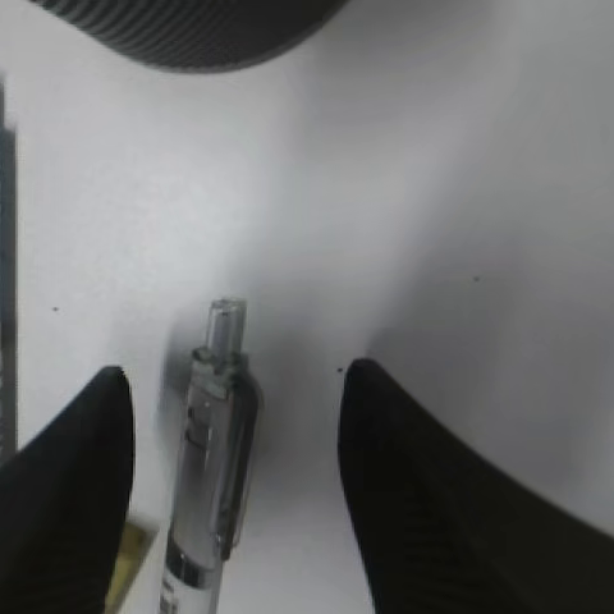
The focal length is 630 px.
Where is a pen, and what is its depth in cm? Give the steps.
Position in the image: (211, 448)
Endpoints: (198, 590), (235, 299)
Size in the image = √((235 − 198)² + (590 − 299)²) = 293 px
Real size ≈ 6.2 cm
Distance from the camera = focal length × real size ÷ size in the image = 630 × 6.2 ÷ 293 = 13.3 cm
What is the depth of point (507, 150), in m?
0.118
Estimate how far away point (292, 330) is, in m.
0.128
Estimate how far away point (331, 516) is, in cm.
13.5
